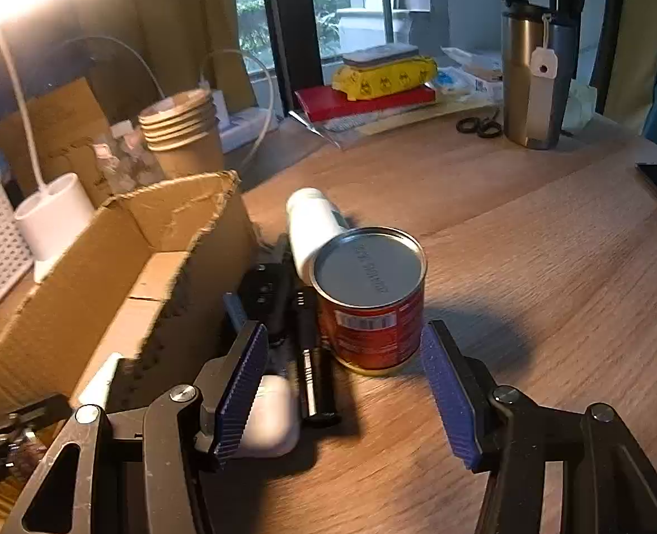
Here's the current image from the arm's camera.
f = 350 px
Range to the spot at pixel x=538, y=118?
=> ~0.291 m.
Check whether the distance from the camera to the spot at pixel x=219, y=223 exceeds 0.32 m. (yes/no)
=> No.
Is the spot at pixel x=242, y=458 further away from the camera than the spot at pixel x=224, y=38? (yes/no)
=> No.
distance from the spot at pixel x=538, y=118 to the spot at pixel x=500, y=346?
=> ~0.260 m.
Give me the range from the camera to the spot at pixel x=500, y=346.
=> ~0.181 m.
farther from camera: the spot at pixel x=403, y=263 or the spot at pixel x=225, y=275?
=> The spot at pixel x=225, y=275.
